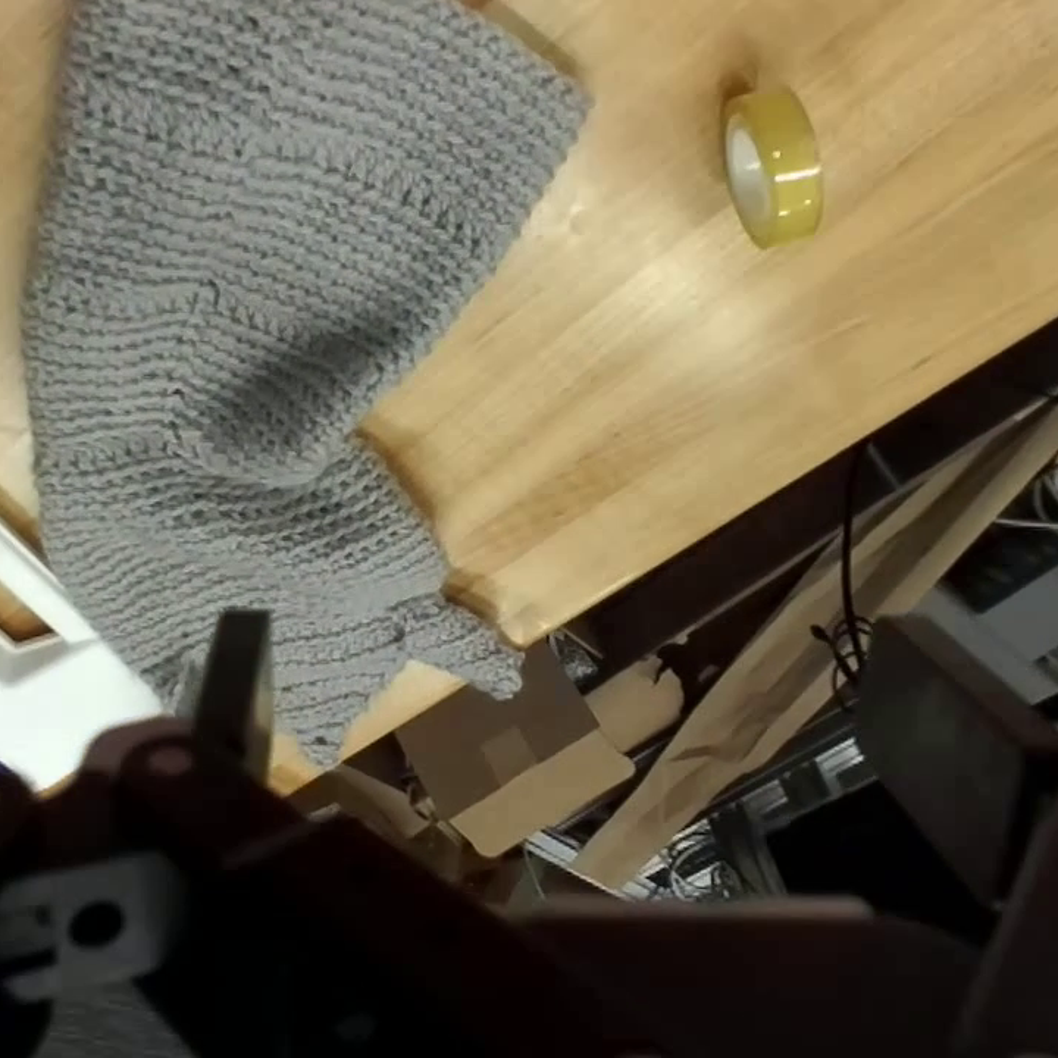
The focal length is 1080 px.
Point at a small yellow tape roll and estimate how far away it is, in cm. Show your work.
Location: (775, 166)
Edge pixels: (761, 88), (785, 244)
Apparent size = √((785 − 761)² + (244 − 88)²) = 158 px
Real size ≈ 4.5 cm
Distance = focal length × real size / apparent size = 1080 × 4.5 / 158 = 30.8 cm
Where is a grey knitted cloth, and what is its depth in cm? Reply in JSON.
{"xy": [250, 296], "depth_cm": 34.6}
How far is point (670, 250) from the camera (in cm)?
36.3
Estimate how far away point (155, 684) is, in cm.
45.0
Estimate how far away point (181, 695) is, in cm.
44.4
